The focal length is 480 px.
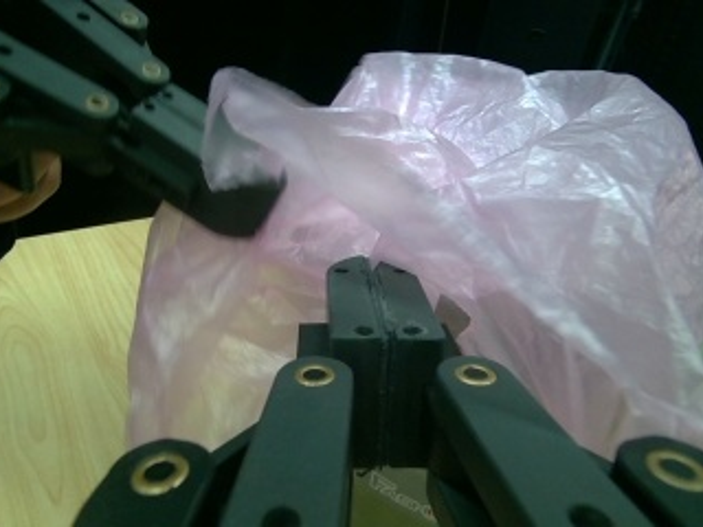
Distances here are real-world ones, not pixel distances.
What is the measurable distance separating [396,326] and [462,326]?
26 millimetres

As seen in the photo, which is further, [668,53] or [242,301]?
[668,53]

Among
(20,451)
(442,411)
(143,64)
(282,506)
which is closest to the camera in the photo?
(282,506)

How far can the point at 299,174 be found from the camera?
0.11 metres

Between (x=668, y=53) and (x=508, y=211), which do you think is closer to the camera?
(x=508, y=211)

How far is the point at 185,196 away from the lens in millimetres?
120

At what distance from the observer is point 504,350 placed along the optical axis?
10.3 centimetres

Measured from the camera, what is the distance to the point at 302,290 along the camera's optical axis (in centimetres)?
12.0

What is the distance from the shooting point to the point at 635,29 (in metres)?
1.75

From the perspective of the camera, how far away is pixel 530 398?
0.219 ft

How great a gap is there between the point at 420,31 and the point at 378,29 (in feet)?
0.41

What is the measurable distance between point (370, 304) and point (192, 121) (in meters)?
0.07

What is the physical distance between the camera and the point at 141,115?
115 millimetres

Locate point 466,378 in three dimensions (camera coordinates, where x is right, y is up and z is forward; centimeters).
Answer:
(1.7, -1.7, 7.1)

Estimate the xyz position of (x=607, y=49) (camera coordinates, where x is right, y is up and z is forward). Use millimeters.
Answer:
(929, 780, 1774)

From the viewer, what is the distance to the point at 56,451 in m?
0.28

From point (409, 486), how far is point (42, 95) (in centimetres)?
19.4
